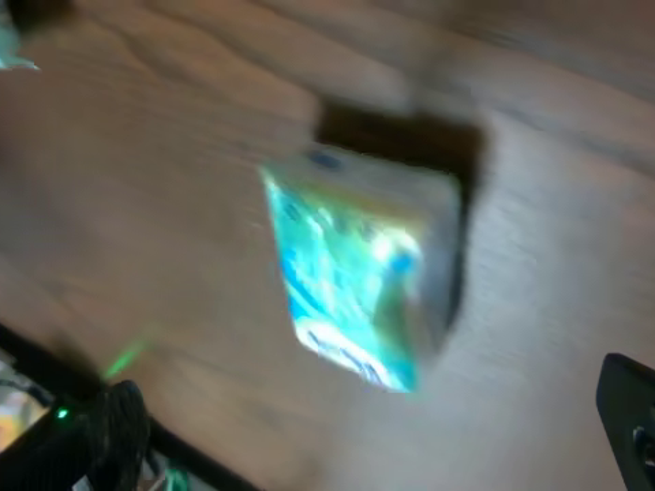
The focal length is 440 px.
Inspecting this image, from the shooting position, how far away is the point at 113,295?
12.14 inches

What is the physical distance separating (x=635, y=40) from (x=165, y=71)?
0.141m

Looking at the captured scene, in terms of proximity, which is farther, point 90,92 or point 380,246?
point 90,92

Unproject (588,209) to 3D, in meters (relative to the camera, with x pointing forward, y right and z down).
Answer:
(0.108, 0.067, -0.009)

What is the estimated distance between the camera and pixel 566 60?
92mm

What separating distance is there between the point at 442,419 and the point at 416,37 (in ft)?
0.532

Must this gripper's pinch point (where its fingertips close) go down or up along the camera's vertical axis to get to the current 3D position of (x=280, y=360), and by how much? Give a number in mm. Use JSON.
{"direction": "down", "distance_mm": 28}

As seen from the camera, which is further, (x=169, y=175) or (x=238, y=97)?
(x=169, y=175)

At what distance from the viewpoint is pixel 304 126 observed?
0.140m

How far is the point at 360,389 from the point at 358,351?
9.0 cm

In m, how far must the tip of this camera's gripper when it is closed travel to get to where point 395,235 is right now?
0.040

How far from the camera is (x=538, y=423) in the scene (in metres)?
0.166

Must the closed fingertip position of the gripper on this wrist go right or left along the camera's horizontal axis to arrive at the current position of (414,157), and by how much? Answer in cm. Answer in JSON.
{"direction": "right", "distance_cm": 1.9}

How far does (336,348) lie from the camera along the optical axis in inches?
5.65

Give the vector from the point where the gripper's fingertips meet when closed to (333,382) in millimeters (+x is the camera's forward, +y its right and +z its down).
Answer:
(133, -3, 36)

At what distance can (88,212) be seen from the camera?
0.255 metres

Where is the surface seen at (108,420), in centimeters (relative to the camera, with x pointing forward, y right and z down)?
(8.0, -3.8, 3.1)

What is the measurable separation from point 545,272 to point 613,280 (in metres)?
0.018

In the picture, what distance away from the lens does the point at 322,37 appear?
0.119m

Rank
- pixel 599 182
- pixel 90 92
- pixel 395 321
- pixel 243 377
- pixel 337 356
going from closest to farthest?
pixel 599 182, pixel 395 321, pixel 337 356, pixel 90 92, pixel 243 377

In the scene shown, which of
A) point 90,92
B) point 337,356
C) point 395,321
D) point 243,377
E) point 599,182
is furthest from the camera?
point 243,377

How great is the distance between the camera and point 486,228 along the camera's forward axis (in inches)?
5.01

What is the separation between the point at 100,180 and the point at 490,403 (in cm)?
20.9

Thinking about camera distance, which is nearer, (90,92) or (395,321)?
(395,321)

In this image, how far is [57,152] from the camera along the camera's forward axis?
0.231 meters

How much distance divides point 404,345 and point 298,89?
83mm

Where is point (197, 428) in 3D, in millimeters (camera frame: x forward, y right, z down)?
(402, -115, 163)
